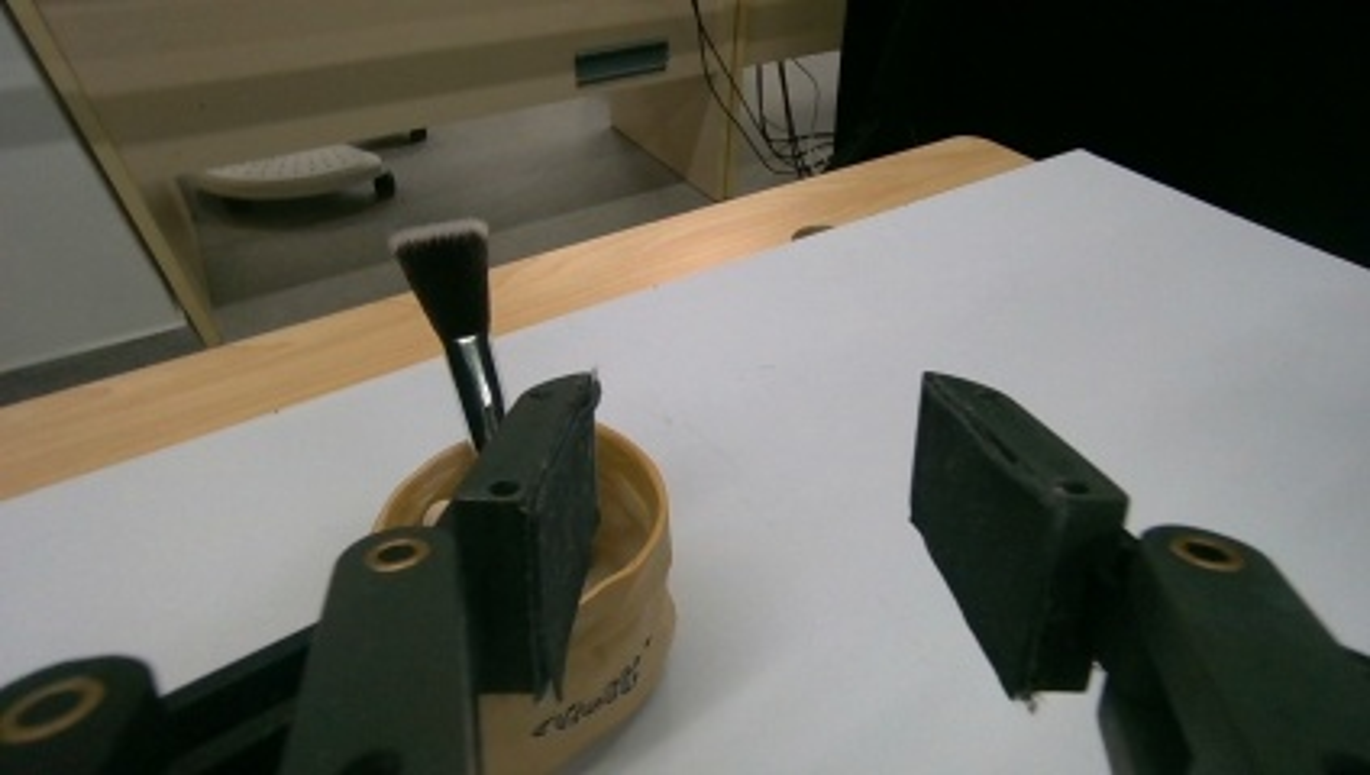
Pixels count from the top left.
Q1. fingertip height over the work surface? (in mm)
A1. The tips are 146 mm up.

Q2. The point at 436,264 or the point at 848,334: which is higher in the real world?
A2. It's the point at 436,264.

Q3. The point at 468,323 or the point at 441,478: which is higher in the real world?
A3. It's the point at 468,323.

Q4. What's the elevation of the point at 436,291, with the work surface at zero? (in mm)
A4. Its height is 120 mm.

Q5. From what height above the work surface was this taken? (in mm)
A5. The camera is at 227 mm.

